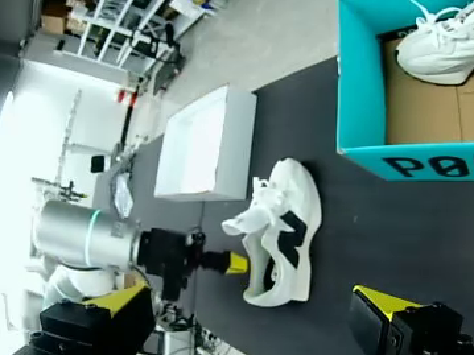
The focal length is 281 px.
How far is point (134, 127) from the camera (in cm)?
469.3
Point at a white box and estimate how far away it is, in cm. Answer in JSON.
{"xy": [205, 143], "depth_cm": 90.1}
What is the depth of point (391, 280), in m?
0.397
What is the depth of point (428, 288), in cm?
34.7
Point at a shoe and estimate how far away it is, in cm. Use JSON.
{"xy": [284, 230], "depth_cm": 49.7}
